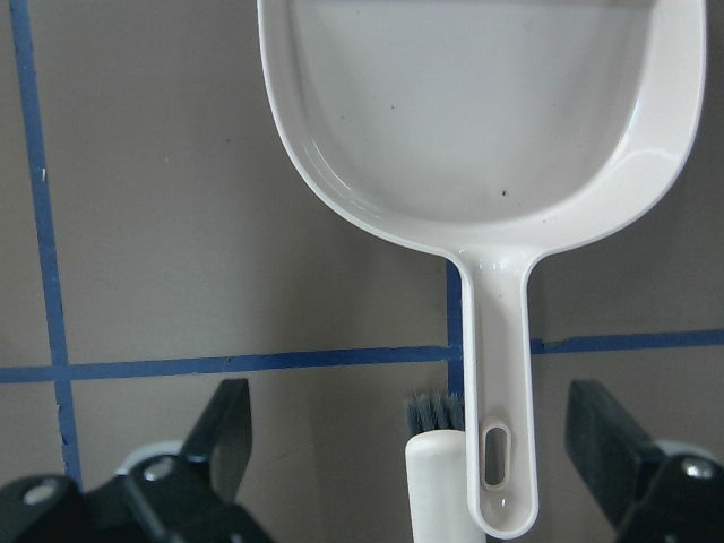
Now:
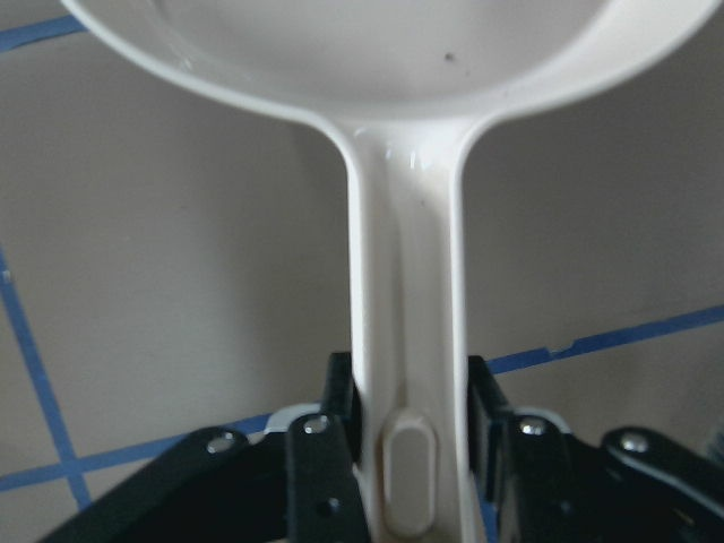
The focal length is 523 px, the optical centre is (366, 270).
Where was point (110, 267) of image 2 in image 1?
[142, 184]
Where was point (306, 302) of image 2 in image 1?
[322, 254]
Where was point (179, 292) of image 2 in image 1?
[203, 221]
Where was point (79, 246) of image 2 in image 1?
[117, 158]
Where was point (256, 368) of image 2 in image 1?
[262, 308]
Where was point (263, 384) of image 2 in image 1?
[265, 325]
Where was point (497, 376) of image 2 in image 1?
hidden
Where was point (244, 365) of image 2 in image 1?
[252, 304]
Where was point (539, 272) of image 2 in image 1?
[545, 267]
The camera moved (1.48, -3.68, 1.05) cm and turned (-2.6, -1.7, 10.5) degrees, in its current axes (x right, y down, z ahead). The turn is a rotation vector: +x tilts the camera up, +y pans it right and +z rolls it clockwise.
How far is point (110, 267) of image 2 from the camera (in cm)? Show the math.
Same point in image 1: (142, 184)
Lens distortion: small
With the camera's turn undone = (142, 184) rotated by (2.6, 1.7, -10.5) degrees = (145, 202)
Parallax in y = 202 − 267 = -65 px
Pixels from centre = 202 − 270 = -68 px
Depth = (focal length × move down − pixels from centre × move ahead) ÷ parallax = (523 × (-3.68) − (-68) × 1.05) ÷ (-65) = (-1924.64 − (-71.4)) ÷ (-65) = -1853.24 ÷ (-65) = 28.5 cm
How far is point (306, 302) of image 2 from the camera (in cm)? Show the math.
Same point in image 1: (322, 254)
Lens distortion: small
With the camera's turn undone = (322, 254) rotated by (2.6, 1.7, -10.5) degrees = (333, 237)
Parallax in y = 237 − 302 = -65 px
Pixels from centre = 237 − 270 = -33 px
Depth = (focal length × move down − pixels from centre × move ahead) ÷ parallax = (523 × (-3.68) − (-33) × 1.05) ÷ (-65) = (-1924.64 − (-34.65)) ÷ (-65) = -1889.99 ÷ (-65) = 29.1 cm
